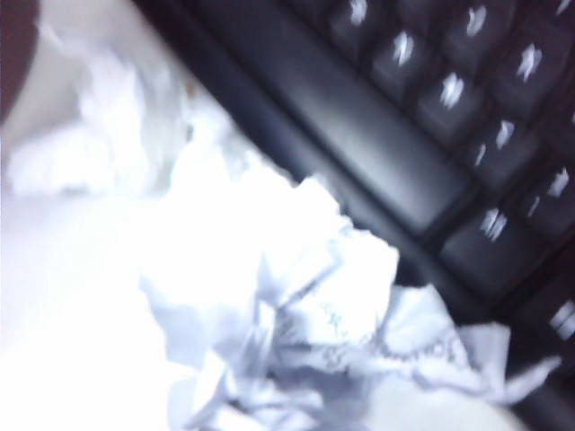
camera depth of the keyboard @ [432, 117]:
119 millimeters.
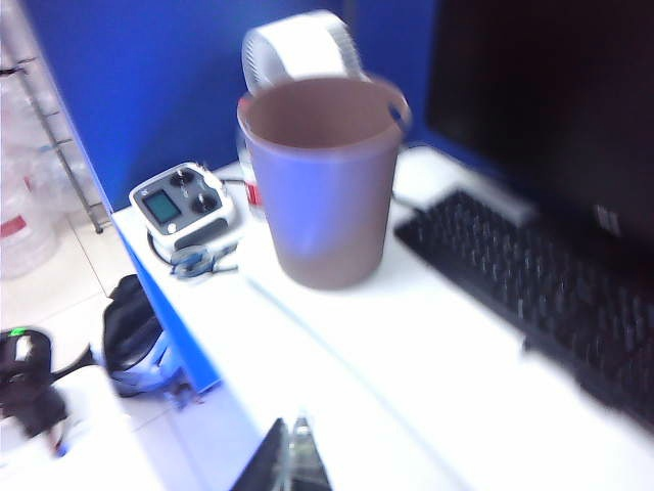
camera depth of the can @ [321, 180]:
512 millimeters.
